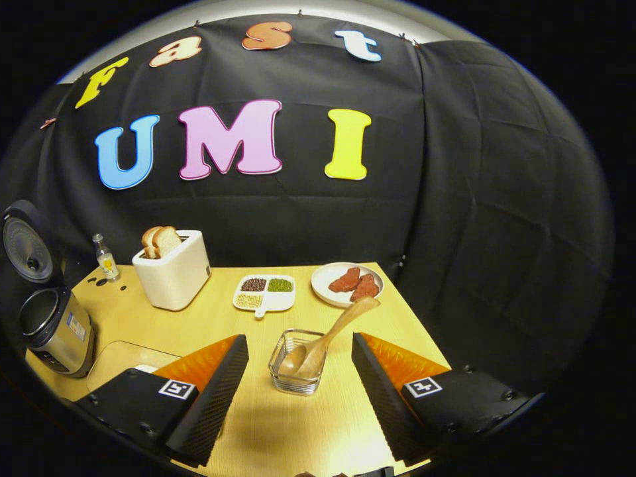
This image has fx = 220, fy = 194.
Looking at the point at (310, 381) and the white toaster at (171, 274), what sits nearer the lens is the point at (310, 381).
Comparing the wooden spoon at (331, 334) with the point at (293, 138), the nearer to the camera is the wooden spoon at (331, 334).
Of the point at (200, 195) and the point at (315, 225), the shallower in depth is the point at (200, 195).
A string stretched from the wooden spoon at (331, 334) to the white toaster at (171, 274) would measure thirty-seven centimetres.
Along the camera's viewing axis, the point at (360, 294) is fifty-one centimetres out.
